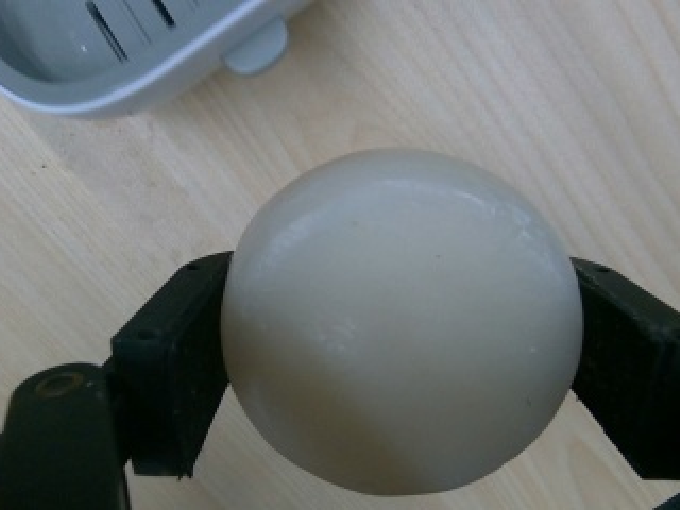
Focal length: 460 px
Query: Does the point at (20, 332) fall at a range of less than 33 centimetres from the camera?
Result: Yes
